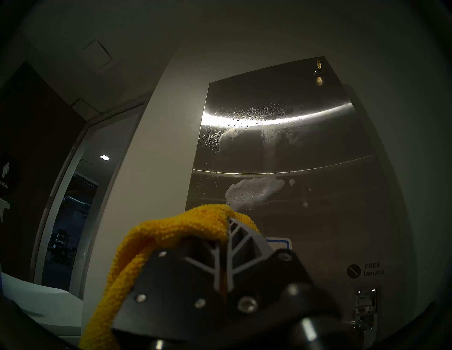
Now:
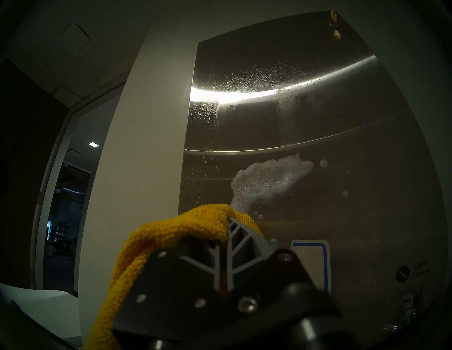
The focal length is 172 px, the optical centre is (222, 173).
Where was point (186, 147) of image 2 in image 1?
[194, 167]
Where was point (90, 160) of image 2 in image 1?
[99, 172]
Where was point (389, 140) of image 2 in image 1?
[347, 167]
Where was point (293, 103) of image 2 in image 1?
[275, 138]
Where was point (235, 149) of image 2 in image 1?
[230, 171]
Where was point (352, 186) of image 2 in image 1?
[312, 200]
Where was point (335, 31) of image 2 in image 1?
[318, 78]
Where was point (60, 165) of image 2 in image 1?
[72, 173]
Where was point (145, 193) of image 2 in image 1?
[157, 200]
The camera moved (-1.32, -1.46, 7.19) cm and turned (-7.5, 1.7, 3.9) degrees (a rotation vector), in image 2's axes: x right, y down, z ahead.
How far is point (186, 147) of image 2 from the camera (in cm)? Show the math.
In image 1: (194, 167)
Lens distortion: small
Without the rotation = (194, 167) rotated by (7.5, -1.7, -3.9) degrees = (187, 146)
Shift in x = 187 − 186 = 1 px, too small to triangulate
Depth by eye ≈ 24.9 cm
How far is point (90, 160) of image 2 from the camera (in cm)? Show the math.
In image 1: (99, 172)
Lens distortion: too large to triangulate
Depth by eye ≈ 307.2 cm
